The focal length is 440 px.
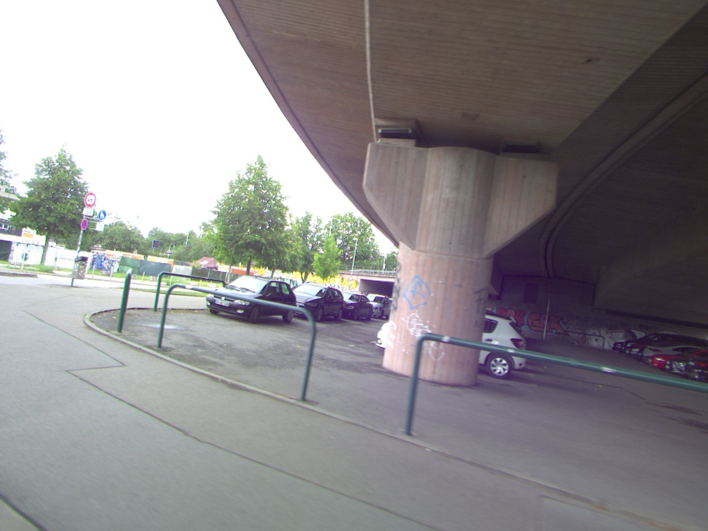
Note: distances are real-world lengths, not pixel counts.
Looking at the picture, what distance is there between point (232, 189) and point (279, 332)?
18671 millimetres

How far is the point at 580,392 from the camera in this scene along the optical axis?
11.1 m

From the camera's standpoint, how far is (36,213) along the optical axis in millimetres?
35007

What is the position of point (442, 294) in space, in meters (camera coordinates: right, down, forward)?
(1.71, 0.55, 8.53)

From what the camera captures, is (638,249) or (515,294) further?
(515,294)

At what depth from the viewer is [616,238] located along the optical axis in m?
23.5

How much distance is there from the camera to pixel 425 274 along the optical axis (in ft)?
28.5

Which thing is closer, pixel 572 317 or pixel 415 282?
pixel 415 282

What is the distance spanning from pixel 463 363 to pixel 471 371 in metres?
0.30

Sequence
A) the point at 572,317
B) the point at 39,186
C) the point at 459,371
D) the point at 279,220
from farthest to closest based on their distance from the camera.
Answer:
the point at 572,317 → the point at 39,186 → the point at 279,220 → the point at 459,371

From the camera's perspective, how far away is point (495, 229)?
8.73m

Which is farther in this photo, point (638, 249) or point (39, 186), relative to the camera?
point (39, 186)

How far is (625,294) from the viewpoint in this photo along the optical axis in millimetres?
28091

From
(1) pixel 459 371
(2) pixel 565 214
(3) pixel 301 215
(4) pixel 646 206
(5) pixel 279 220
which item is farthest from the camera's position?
(3) pixel 301 215

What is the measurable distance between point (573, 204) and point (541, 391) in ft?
37.7

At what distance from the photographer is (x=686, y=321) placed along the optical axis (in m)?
37.3

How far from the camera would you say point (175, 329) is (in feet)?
29.5

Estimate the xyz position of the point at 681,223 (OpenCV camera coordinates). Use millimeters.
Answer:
(12983, -1598, 17810)

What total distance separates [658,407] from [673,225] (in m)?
10.8

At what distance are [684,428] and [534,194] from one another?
5068mm

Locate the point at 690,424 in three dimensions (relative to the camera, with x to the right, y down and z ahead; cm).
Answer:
(683, 312, 903)

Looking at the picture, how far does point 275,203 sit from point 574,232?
18153 millimetres

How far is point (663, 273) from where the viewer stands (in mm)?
19807
